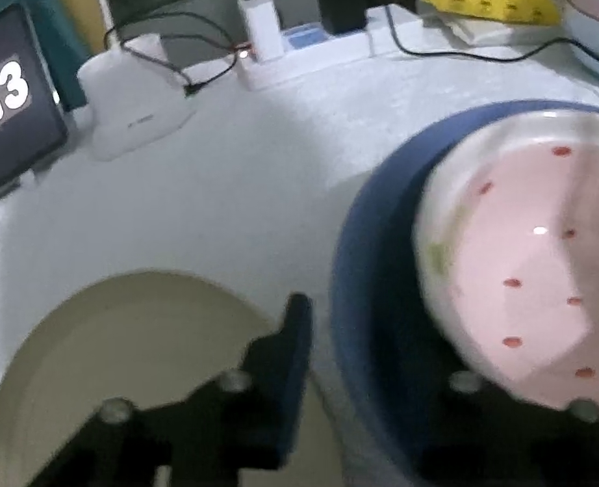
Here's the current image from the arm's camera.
Operator: Which is farther out, the blue plate at (x=371, y=270) or the point at (x=208, y=246)? Use a full sentence.
Robot: Of the blue plate at (x=371, y=270) and the point at (x=208, y=246), the one farther from the camera is the point at (x=208, y=246).
Operator: How far away from the viewer does the point at (x=471, y=224) sit? Tell me briefly.
Robot: The point at (x=471, y=224) sits 14.2 centimeters from the camera.
Operator: Find the real distance, not the image one, between the point at (x=208, y=246) and the blue plate at (x=371, y=270). Use a full sentence.
Robot: The point at (x=208, y=246) and the blue plate at (x=371, y=270) are 14.7 centimeters apart.
Operator: Can you tell how far the point at (x=259, y=300) is from the camera? Use a full sentence.
Robot: From the viewpoint of this photo, the point at (x=259, y=300) is 21.1 centimeters away.
Operator: Could you work out the distance between the point at (x=259, y=300) and the point at (x=306, y=161)? Use a full sentence.
Robot: Going straight from the point at (x=259, y=300) to the point at (x=306, y=161) covers 11.1 centimeters.
Operator: Compute the depth of the point at (x=321, y=309) in camera coordinates. Use a full sentence.
Robot: Measured from the camera, the point at (x=321, y=309) is 20.1 centimeters away.
Operator: Which object has the greater depth, the point at (x=121, y=334) or the point at (x=529, y=38)? Use a full sentence.
Robot: Between the point at (x=121, y=334) and the point at (x=529, y=38), the one lying at greater depth is the point at (x=529, y=38).
